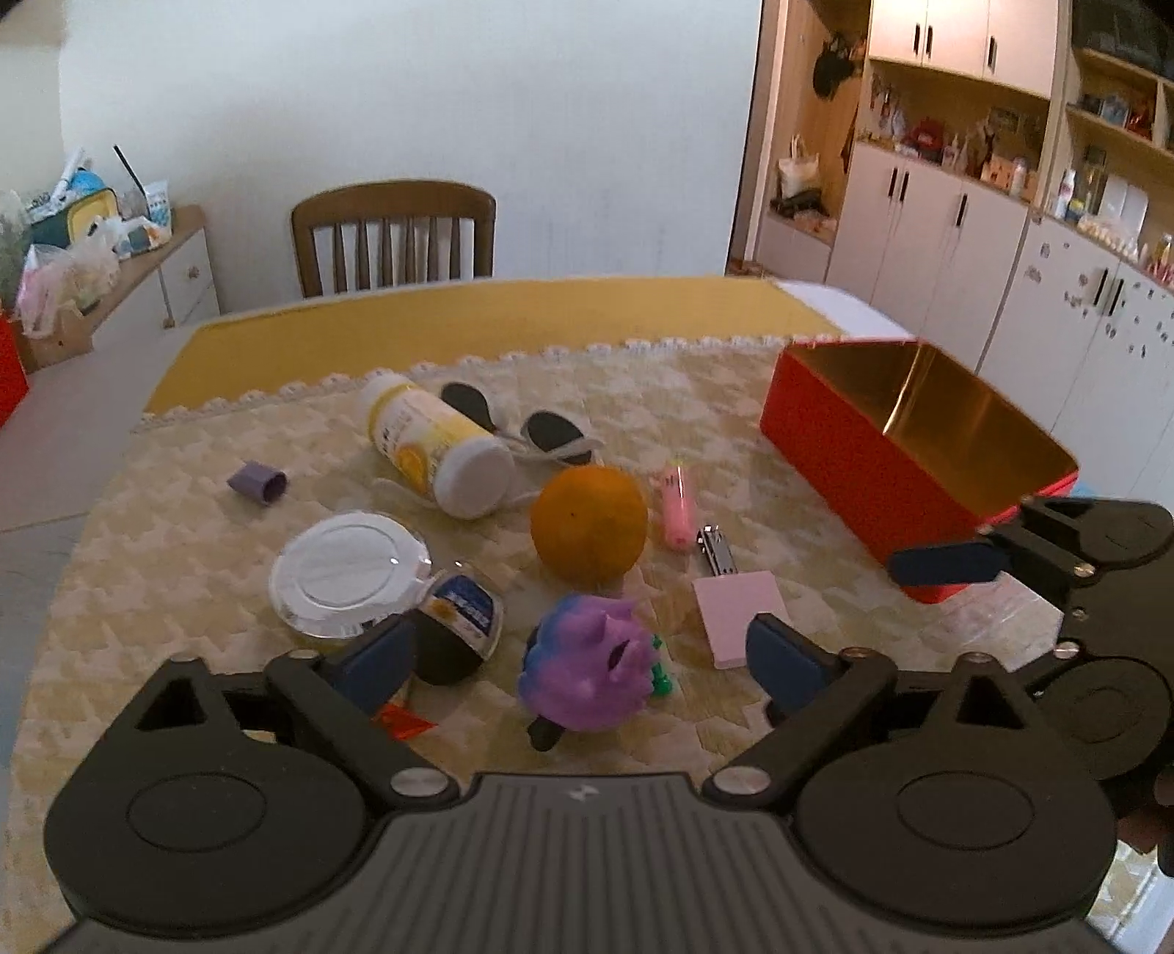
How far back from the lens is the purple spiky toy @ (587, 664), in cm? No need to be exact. 17
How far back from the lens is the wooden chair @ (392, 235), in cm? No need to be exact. 103
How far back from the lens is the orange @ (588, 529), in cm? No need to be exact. 22
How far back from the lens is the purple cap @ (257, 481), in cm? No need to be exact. 27
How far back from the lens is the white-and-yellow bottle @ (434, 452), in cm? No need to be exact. 26
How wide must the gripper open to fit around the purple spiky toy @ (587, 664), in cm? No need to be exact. 4
